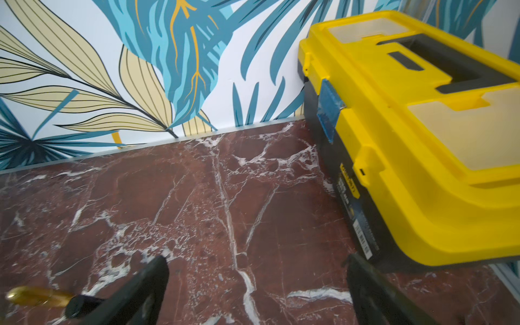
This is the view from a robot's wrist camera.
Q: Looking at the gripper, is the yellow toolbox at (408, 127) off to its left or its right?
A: Right
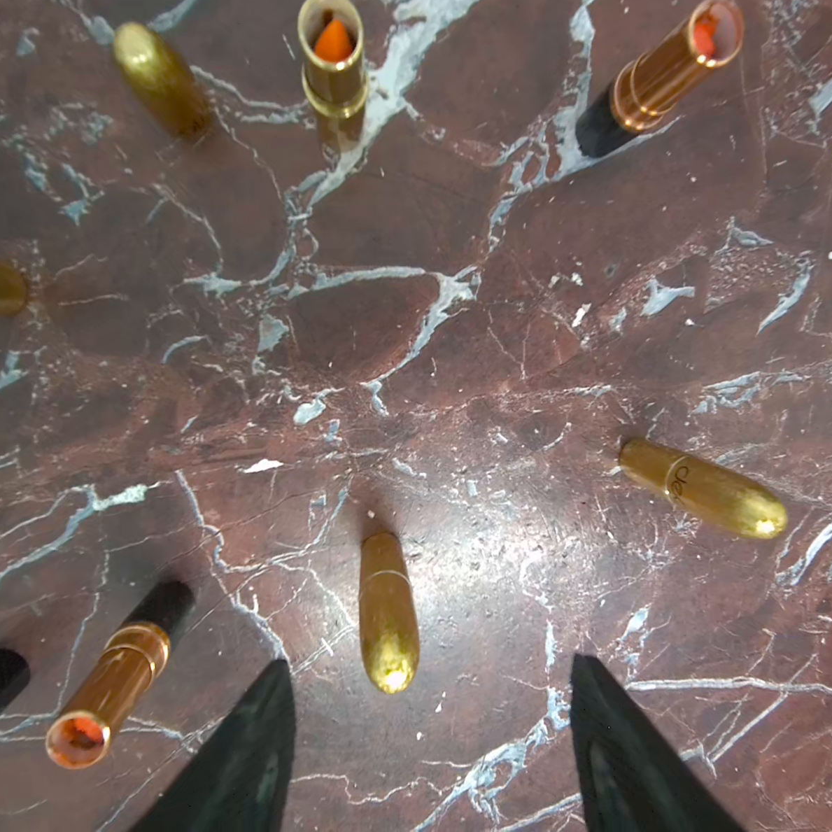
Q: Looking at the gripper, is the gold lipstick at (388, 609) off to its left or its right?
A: Left
